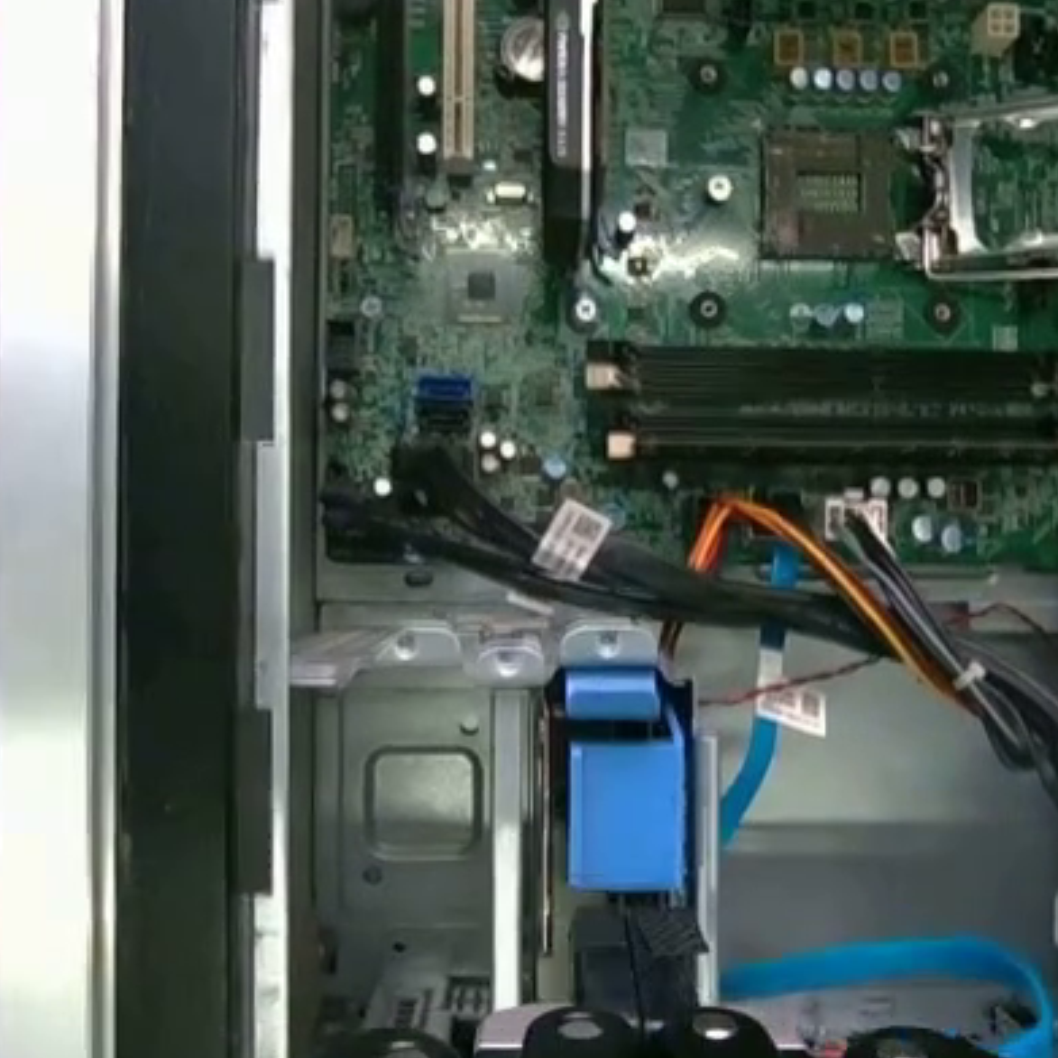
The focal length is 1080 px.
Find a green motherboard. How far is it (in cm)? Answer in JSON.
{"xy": [615, 274], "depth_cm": 33.6}
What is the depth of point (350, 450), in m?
0.331
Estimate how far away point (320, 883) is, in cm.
34.2
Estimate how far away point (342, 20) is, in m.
0.333
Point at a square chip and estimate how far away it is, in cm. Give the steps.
Location: (826, 179)
Edge pixels: (830, 133), (830, 258)
Span in the image = 258 - 133 = 125 px
Actual span ≈ 4.0 cm
Depth = focal length · actual span / span in the image = 1080 · 4.0 / 125 = 34.6 cm
